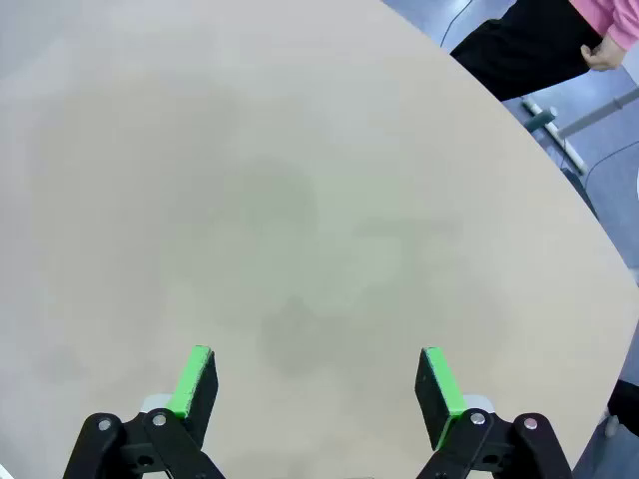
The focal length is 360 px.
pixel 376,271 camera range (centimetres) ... 27.6
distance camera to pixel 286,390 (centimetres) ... 24.8
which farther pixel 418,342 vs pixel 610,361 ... pixel 610,361
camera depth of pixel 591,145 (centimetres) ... 160.0
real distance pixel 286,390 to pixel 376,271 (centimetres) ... 11.3
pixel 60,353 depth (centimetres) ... 21.4
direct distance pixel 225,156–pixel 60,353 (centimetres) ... 20.0
